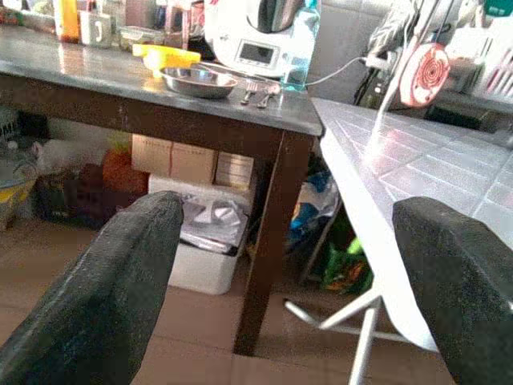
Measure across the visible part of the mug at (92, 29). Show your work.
Physical span ≈ 7.8 cm
Edges: (81, 29), (111, 29)
Span in pixels = 111 - 81 = 30 px
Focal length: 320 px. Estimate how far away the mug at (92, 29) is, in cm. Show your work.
Depth = focal length · physical span / span in pixels = 320 · 7.8 / 30 = 83.2 cm
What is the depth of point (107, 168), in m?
1.216
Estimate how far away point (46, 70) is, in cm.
57.7
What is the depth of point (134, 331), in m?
0.068
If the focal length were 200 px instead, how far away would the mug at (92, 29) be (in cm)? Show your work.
Depth = focal length · physical span / span in pixels = 200 · 7.8 / 30 = 52.0 cm
